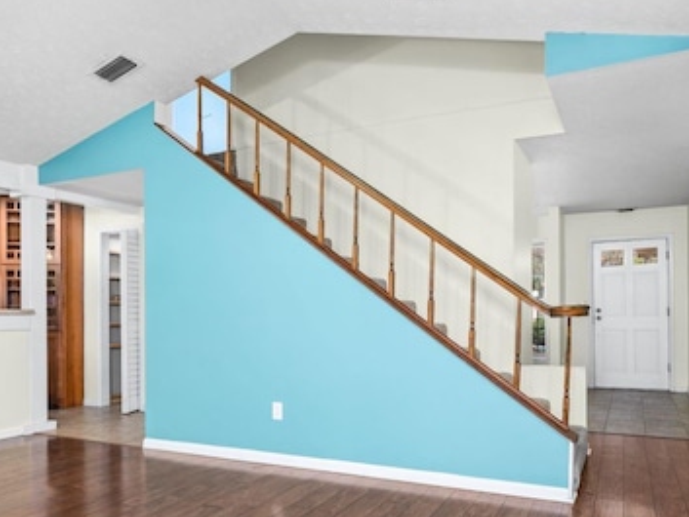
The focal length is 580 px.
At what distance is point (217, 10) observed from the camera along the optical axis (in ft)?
12.0

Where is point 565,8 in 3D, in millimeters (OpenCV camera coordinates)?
(1013, -1135, 2706)

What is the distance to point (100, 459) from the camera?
397 centimetres

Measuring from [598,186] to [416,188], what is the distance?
226cm

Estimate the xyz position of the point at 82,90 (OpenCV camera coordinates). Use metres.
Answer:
(-1.79, -1.14, 4.14)

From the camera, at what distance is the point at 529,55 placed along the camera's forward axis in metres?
4.13

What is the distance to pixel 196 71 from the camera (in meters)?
4.26

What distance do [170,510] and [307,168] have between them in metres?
2.84

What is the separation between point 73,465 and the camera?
3.82m

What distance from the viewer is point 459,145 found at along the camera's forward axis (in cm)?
434

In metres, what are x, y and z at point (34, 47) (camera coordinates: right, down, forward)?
(-1.83, -1.23, 3.59)

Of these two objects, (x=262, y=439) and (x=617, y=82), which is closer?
(x=617, y=82)

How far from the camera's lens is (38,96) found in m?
4.07

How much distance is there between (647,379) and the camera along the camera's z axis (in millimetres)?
6858

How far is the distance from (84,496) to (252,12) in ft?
9.81

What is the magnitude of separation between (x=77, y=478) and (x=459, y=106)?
141 inches

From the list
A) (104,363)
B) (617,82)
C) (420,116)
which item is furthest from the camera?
(104,363)

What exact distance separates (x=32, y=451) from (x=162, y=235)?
72.2 inches

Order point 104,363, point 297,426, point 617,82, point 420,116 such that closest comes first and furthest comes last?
1. point 617,82
2. point 297,426
3. point 420,116
4. point 104,363

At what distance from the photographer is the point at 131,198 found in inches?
216

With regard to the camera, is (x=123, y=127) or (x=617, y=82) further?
(x=123, y=127)

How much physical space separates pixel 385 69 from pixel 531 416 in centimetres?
290

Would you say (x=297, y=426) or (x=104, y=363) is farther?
(x=104, y=363)
